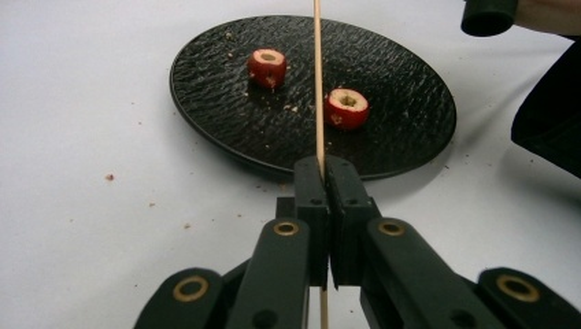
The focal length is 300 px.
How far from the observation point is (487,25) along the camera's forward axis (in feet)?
0.515

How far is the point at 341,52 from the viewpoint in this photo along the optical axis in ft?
0.895

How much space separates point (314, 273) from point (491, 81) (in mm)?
311

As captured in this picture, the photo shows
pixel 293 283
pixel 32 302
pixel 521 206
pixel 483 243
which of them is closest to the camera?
pixel 293 283

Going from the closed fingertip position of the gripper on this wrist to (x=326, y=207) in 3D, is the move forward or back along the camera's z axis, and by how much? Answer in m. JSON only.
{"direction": "back", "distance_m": 0.035}

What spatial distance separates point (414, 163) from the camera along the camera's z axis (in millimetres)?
169

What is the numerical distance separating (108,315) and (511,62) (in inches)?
16.67

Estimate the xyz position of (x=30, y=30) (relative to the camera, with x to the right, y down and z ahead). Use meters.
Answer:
(-0.232, -0.120, 0.264)

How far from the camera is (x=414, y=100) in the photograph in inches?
8.97

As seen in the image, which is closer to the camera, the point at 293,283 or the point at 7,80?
the point at 293,283

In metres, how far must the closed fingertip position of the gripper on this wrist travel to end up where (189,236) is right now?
0.075

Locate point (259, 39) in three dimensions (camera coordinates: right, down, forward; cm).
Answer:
(-2.8, -11.2, 26.6)

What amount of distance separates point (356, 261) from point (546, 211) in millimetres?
178

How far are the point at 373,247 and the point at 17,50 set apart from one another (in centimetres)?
31.9

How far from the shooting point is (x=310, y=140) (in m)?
0.189

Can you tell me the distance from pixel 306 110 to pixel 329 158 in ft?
0.375

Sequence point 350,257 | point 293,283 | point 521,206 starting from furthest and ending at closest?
1. point 521,206
2. point 350,257
3. point 293,283

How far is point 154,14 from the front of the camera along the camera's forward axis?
1.025 feet

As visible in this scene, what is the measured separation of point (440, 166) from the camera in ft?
0.666

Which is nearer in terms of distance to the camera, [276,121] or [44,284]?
[44,284]

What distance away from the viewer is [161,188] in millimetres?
166

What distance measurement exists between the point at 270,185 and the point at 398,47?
7.47 inches

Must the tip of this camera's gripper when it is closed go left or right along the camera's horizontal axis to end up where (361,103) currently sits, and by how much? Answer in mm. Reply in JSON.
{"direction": "right", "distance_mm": 37}

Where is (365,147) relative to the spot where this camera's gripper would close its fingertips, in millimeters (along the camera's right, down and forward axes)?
(37, -18, 73)

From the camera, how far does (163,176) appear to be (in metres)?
0.172

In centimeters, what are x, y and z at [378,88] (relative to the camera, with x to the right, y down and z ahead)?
(7.2, -6.3, 24.3)
